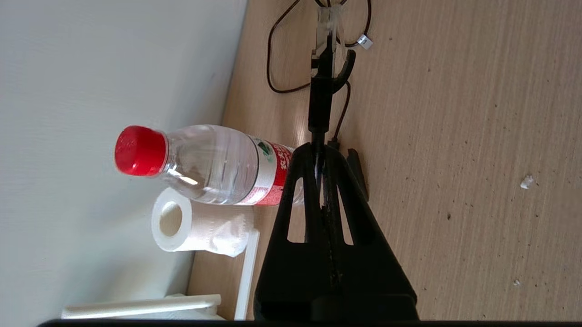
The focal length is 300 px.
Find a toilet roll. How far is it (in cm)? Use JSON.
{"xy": [194, 226], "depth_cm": 33.1}
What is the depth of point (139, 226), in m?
0.395
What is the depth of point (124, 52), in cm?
35.6
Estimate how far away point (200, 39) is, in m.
0.435
